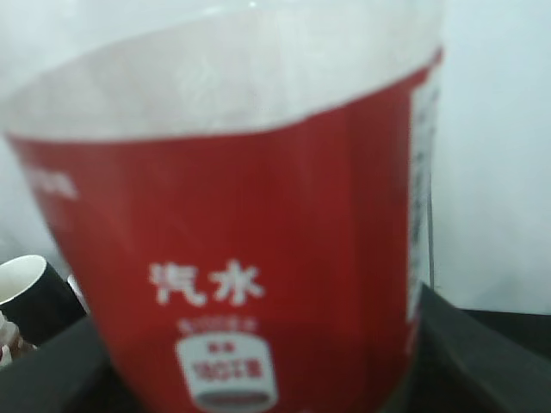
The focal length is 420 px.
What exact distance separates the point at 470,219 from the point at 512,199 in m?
0.038

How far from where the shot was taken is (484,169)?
0.346 meters

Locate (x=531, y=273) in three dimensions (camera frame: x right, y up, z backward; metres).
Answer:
(0.232, -0.075, -0.388)

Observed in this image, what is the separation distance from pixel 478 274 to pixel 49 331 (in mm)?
460

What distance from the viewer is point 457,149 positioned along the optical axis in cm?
34.3

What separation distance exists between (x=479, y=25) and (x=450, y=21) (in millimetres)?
19

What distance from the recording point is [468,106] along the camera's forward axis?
1.057ft

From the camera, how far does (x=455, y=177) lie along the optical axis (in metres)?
0.357

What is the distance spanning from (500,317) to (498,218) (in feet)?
0.337

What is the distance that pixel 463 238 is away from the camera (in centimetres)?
38.9

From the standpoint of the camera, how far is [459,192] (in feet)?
1.193

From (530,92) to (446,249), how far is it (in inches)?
6.30

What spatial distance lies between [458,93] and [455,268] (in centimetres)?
17.7

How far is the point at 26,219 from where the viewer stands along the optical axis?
60.2 cm

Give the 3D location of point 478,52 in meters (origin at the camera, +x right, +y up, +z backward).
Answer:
(0.141, 0.098, -0.300)

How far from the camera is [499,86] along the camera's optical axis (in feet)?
1.011

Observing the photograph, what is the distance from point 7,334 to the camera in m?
0.316

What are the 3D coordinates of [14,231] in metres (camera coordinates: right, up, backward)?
(-0.387, -0.059, -0.626)
